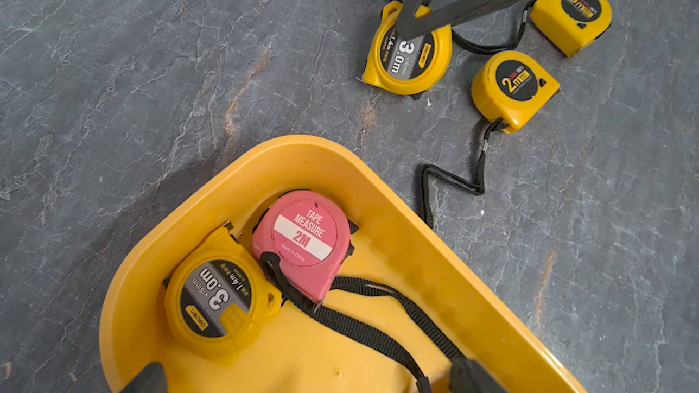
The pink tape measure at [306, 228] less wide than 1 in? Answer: nope
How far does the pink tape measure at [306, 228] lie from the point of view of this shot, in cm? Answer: It's about 23.3 cm away.
